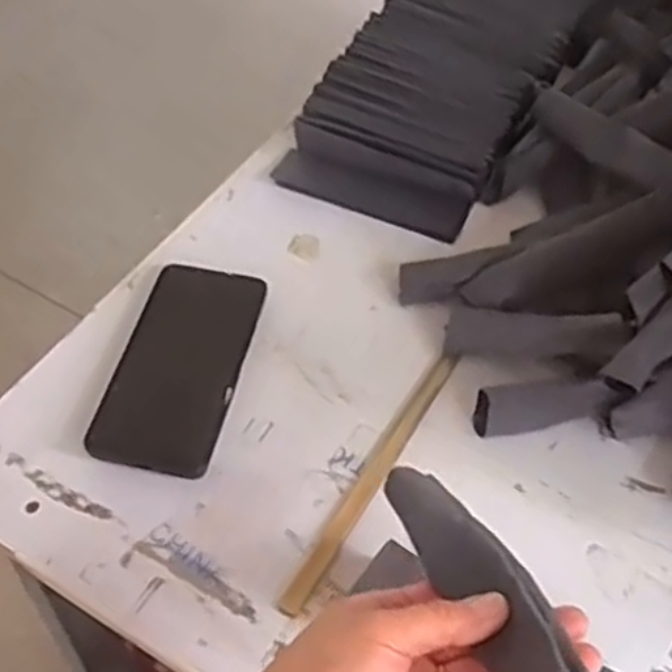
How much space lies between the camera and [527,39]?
809 millimetres

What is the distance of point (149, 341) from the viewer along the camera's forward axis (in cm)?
61.0

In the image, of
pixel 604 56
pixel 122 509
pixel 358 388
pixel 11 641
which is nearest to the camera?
pixel 122 509

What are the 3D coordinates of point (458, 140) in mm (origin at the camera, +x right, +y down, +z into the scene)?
(93, -148, 701)

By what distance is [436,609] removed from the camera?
1.266 feet

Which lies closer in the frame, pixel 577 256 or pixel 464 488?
pixel 464 488

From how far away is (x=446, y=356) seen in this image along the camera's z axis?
2.039 feet

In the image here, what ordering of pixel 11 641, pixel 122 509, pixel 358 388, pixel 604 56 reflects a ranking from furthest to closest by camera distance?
pixel 11 641
pixel 604 56
pixel 358 388
pixel 122 509

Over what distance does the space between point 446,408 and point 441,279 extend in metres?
0.099

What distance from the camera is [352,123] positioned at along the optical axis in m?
0.714

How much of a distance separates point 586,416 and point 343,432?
0.516ft

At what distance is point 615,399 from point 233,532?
0.815 ft

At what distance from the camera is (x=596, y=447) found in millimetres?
584

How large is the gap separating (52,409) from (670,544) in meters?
0.396

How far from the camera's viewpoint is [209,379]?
1.960ft

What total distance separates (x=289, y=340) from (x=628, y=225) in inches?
9.38

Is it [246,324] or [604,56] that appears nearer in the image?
[246,324]

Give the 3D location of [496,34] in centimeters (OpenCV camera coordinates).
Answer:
(14.3, -26.8, 82.2)

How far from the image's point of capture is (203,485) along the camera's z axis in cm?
55.5

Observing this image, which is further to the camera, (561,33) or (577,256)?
(561,33)

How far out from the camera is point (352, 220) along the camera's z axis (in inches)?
27.79

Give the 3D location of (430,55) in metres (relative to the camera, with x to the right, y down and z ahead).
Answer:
(0.080, -0.235, 0.774)

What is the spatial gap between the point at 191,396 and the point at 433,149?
10.73 inches
